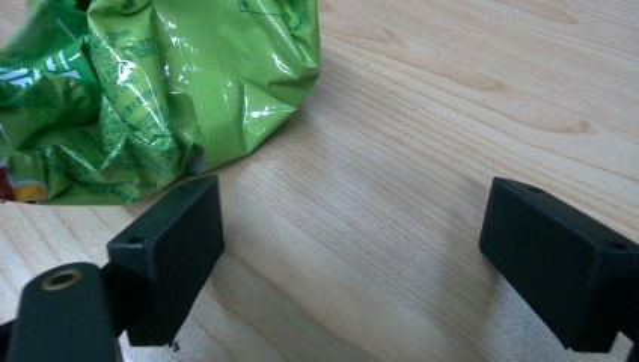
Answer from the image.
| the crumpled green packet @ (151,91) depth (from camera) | 9.0 cm |
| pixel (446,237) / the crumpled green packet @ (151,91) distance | 9.6 cm |
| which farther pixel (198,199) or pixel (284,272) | pixel (284,272) |
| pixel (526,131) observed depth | 12.0 cm |
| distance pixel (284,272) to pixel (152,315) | 4.1 cm |
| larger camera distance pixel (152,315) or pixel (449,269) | pixel (449,269) |
